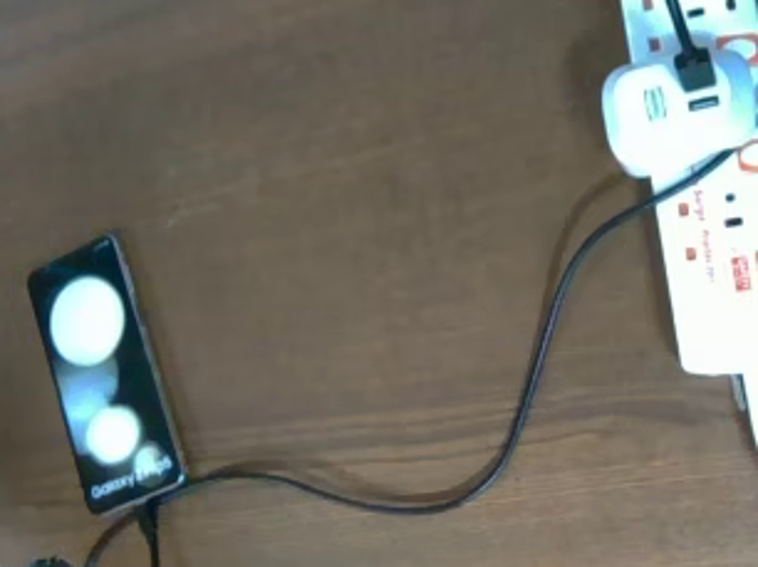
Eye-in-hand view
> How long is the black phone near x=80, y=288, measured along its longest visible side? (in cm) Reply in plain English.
From one end to the other, the black phone near x=80, y=288 is roughly 16.4 centimetres.
